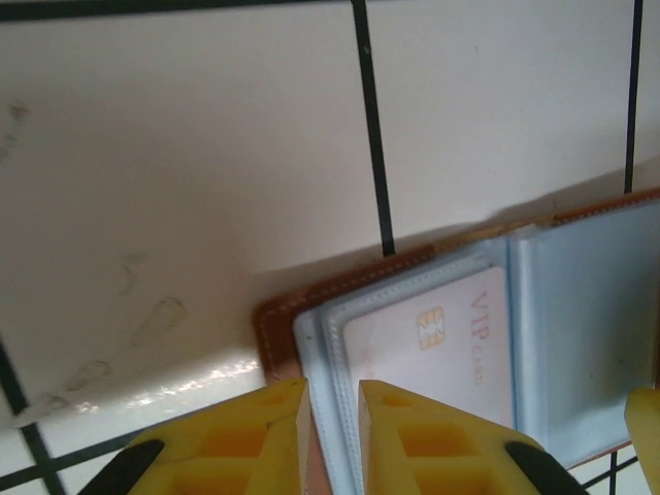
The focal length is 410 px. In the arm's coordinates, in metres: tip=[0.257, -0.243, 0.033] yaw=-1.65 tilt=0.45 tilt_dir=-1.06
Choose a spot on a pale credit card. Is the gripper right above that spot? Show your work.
Pale credit card: at (433, 340)
Spot straight below the gripper: (310, 365)
Error right in the image ≈ 0.038 m
Error up in the image ≈ 0.002 m
Image right, in the arm's axes = (cos(yaw), sin(yaw)) = (cos(-1.65), sin(-1.65)) = (-0.079, -0.997)
Image up, in the arm's axes = (-sin(yaw), cos(yaw)) = (0.997, -0.079)
Move = error right × image right + error up × image up = 0.038 × (-0.079, -0.997) + 0.002 × (0.997, -0.079) = (-0.001, -0.038) m
New position = tip + move = (0.257, -0.243) + (-0.001, -0.038) = (0.256, -0.281) m
Distance to move = √((-0.001)² + (-0.038)²) = 0.038 m
Lined up (within 0.02 m)? 0.038 ≥ 0.02, so no
